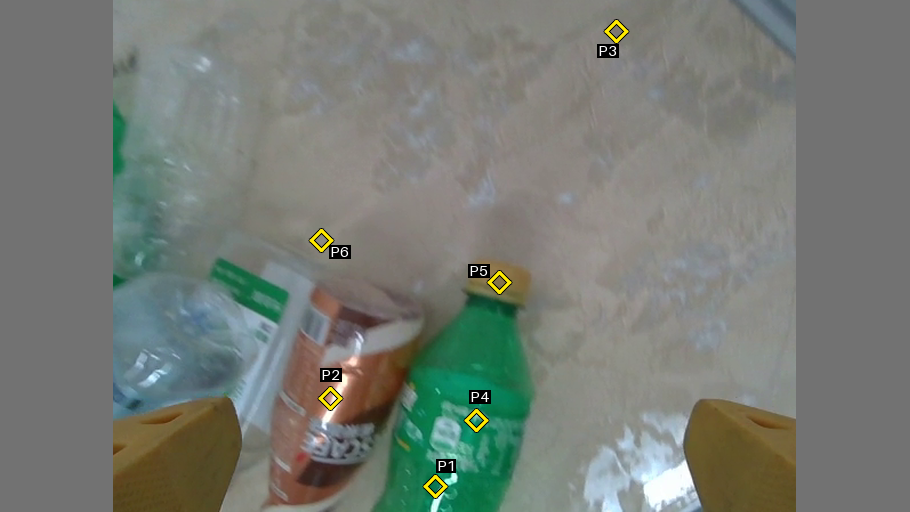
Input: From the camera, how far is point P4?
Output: 19 cm
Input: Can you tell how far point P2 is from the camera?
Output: 20 cm
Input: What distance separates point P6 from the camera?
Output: 28 cm
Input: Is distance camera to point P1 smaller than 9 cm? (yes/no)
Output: No
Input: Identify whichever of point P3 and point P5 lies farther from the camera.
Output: Point P3
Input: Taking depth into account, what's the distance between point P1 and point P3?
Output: 26 cm
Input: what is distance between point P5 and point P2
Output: 9 cm
